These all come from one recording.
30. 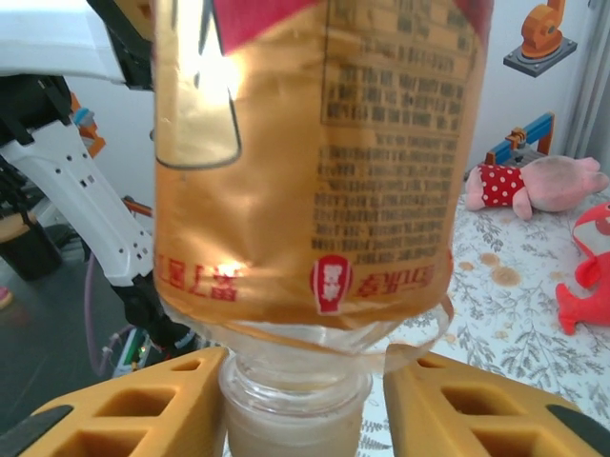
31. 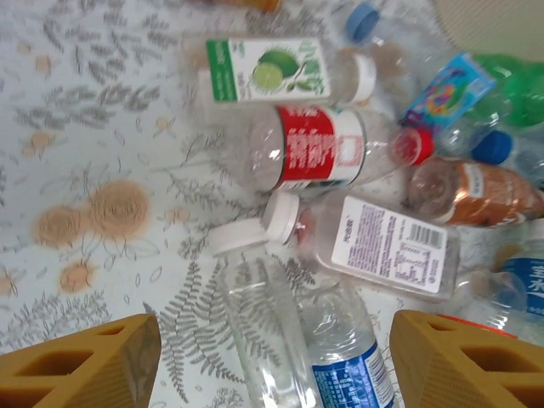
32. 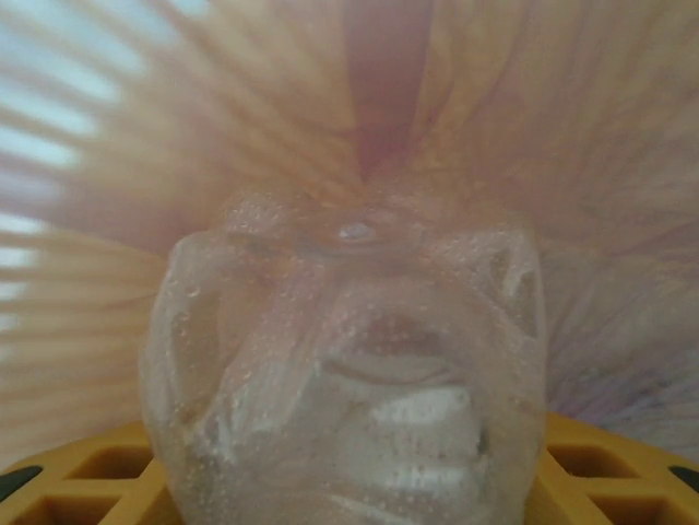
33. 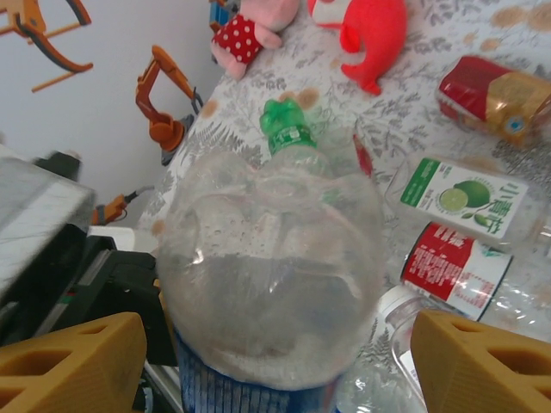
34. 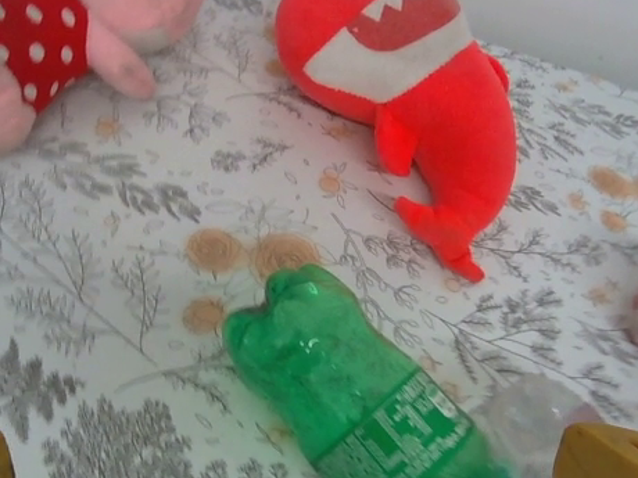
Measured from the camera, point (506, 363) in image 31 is 6.9 centimetres away.
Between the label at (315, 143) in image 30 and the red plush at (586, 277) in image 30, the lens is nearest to the label.
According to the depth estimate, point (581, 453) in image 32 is 7.1 centimetres from the camera.
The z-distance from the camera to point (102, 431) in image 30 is 5.8 centimetres.
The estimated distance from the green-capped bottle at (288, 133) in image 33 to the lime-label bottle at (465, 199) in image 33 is 21.3 centimetres.
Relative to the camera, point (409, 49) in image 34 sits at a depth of 31.2 centimetres.
